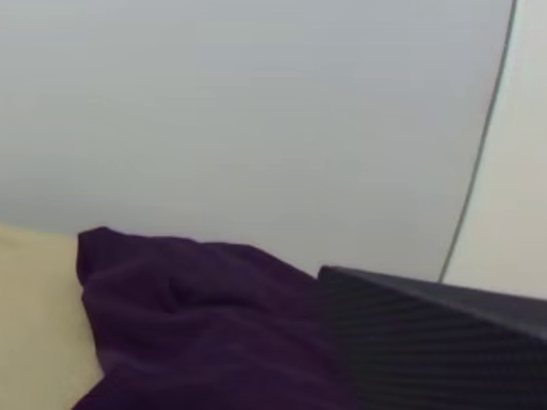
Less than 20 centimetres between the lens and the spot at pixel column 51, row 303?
No
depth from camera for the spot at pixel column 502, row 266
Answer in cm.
79.4 centimetres
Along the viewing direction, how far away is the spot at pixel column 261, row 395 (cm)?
30.4 centimetres
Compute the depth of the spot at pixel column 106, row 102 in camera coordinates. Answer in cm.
57.1 centimetres
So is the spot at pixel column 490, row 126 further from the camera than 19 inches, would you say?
Yes
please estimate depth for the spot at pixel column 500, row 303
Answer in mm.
72 millimetres
